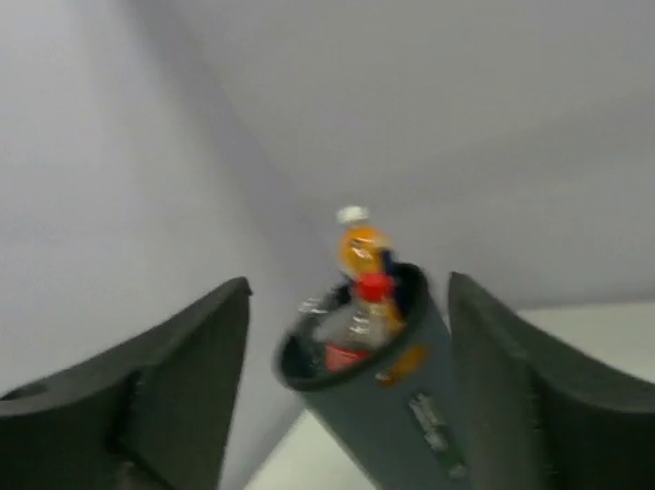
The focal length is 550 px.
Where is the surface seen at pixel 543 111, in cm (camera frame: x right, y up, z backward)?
(28.0, 17.3, -67.8)

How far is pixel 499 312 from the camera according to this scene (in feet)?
0.367

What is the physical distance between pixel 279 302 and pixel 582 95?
608 millimetres

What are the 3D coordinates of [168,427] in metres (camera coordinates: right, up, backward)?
(-0.026, -0.030, -0.092)

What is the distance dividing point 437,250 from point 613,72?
429 millimetres

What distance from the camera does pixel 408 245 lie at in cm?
98.0

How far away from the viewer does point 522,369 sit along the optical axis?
0.083 meters

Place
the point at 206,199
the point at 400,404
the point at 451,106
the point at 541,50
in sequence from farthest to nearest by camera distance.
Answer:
1. the point at 206,199
2. the point at 451,106
3. the point at 541,50
4. the point at 400,404

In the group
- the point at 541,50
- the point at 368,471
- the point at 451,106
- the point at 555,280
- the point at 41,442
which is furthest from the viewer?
the point at 555,280

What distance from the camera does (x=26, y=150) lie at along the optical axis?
2.500ft

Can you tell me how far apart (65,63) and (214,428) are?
0.834 m

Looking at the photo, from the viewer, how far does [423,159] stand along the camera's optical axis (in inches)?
33.28

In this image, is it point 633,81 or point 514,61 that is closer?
point 633,81

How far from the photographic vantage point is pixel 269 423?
95.2 centimetres

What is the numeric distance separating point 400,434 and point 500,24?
49.2 cm

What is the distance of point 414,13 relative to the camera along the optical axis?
70.6cm

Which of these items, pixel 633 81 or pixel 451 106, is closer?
pixel 633 81

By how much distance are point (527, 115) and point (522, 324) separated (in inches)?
25.95

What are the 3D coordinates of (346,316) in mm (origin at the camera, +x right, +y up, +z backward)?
(22, -77, -599)

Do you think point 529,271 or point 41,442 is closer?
point 41,442

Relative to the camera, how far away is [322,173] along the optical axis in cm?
100.8

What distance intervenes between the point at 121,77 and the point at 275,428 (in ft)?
2.071

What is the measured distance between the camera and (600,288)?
779 millimetres
